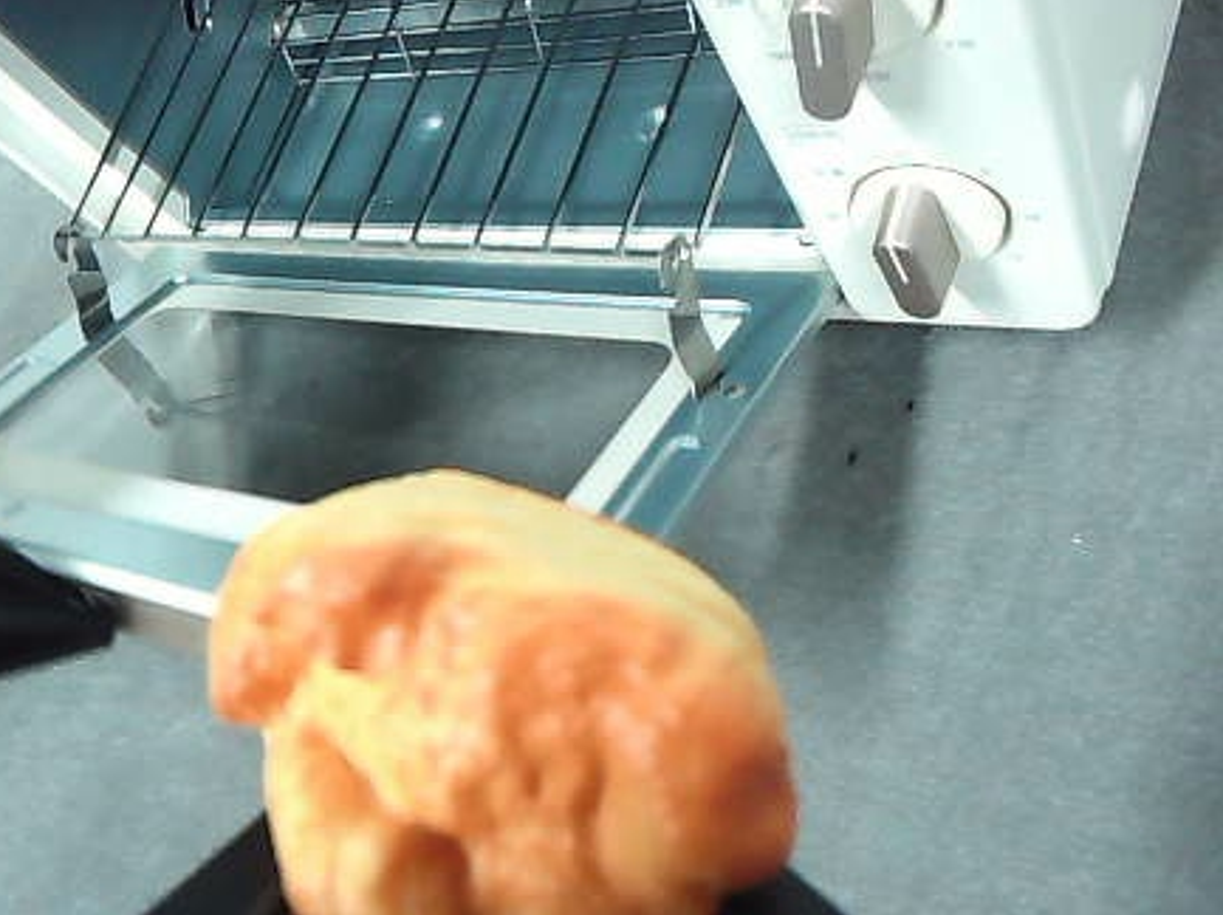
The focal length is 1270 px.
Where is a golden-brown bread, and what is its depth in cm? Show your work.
Pixel: (504, 780)
Endpoints: (272, 828), (795, 828)
Size in the image = 795 - 272 = 523 px
Physical size ≈ 3.7 cm
Distance from the camera = focal length · physical size / size in the image = 1270 · 3.7 / 523 = 9.0 cm
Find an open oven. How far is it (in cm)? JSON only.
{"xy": [1026, 4], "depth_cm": 23.8}
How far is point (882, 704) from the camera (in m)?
0.340
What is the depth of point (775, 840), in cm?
8.9
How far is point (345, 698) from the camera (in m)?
0.090
